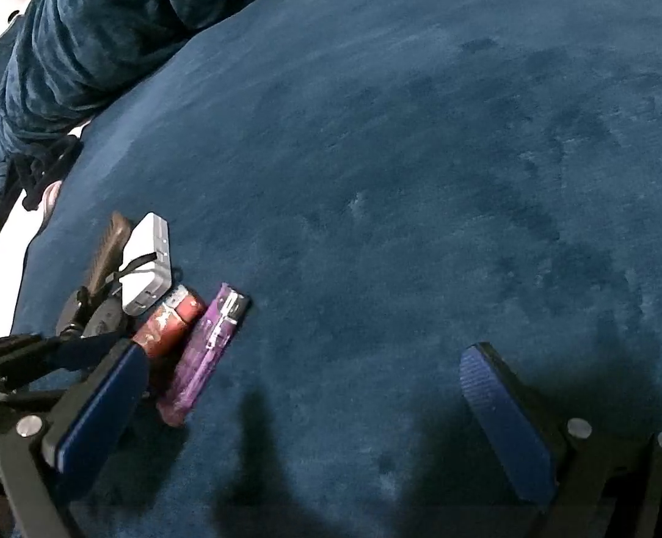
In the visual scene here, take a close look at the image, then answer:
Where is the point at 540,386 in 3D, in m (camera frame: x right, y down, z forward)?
(0.068, 0.038, 0.102)

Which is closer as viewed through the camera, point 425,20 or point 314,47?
point 425,20

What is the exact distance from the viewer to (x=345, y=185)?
0.185 meters

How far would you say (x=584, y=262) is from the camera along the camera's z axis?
111 mm

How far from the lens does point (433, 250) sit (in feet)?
0.475

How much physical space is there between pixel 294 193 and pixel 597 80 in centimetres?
17.9

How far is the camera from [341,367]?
14.0 cm

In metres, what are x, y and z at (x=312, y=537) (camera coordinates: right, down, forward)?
(-0.004, 0.096, 0.109)

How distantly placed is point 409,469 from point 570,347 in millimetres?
66

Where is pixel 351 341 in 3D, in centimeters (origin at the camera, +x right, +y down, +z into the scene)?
(0.8, 2.8, 14.3)

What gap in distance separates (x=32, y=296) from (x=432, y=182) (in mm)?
425

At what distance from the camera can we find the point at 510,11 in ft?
0.639

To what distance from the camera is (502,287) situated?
0.407 feet

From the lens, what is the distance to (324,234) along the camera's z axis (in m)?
0.176

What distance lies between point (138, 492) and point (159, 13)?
2.128 feet

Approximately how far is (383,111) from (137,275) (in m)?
0.181

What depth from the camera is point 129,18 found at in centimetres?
44.4

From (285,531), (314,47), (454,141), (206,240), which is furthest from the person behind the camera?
(314,47)

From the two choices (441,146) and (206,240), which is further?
(206,240)

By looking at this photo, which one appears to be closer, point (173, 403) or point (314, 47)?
point (173, 403)

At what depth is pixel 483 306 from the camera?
12.5 centimetres

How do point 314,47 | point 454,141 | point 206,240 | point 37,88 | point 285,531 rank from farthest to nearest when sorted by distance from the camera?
point 37,88 → point 314,47 → point 206,240 → point 454,141 → point 285,531

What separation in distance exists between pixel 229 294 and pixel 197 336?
28mm
